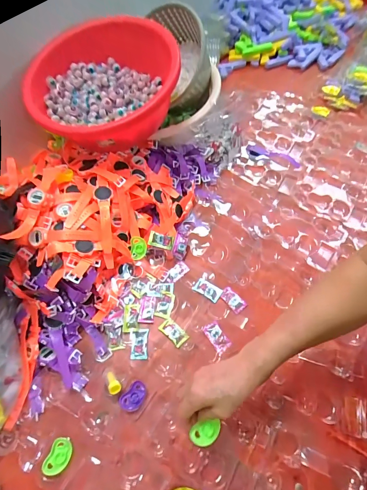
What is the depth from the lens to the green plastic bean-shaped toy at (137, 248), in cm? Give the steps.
Opposite edges: (138, 236), (138, 260)
True size across the line of sight ≈ 4.8 cm
Size in the image = 260 − 236 = 24 px
Focal length ≈ 280 px
Depth = focal length × true size / size in the image = 280 × 4.8 / 24 = 56.0 cm
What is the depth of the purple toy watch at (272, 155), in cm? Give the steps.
Opposite edges: (246, 148), (299, 164)
True size across the line of sight ≈ 14.4 cm
Size in the image = √((299 − 246)² + (164 − 148)²) = 55 px
Depth = focal length × true size / size in the image = 280 × 14.4 / 55 = 73.3 cm
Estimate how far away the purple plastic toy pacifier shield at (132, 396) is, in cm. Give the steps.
Opposite edges: (145, 385), (122, 409)
True size across the line of sight ≈ 5.5 cm
Size in the image = √((145 − 122)² + (409 − 385)²) = 33 px
Depth = focal length × true size / size in the image = 280 × 5.5 / 33 = 46.7 cm
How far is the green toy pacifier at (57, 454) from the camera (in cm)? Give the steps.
Opposite edges: (69, 437), (48, 477)
True size across the line of sight ≈ 6.7 cm
Size in the image = √((69 − 48)² + (477 − 437)²) = 45 px
Depth = focal length × true size / size in the image = 280 × 6.7 / 45 = 41.7 cm
